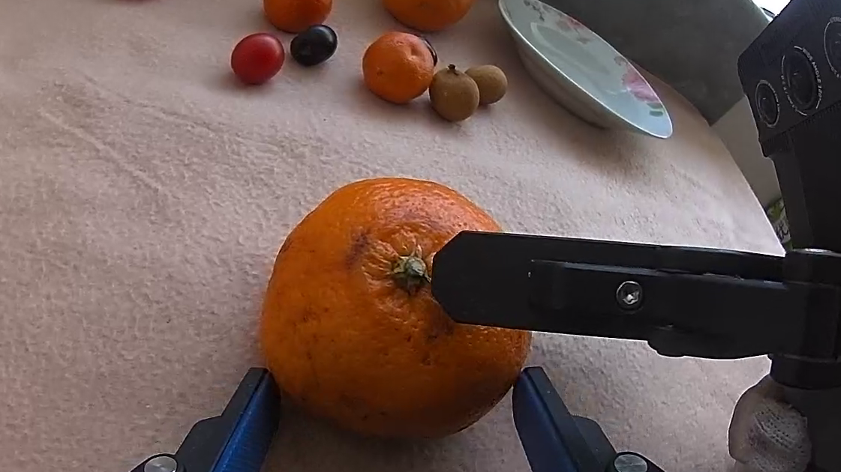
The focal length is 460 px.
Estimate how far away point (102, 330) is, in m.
0.109
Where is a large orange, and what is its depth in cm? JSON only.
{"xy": [359, 345], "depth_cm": 9.4}
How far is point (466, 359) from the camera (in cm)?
9.7
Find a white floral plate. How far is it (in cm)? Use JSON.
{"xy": [588, 97], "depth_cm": 27.6}
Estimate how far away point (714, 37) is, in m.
0.422
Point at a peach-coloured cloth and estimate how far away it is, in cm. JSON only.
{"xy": [51, 199], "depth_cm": 12.0}
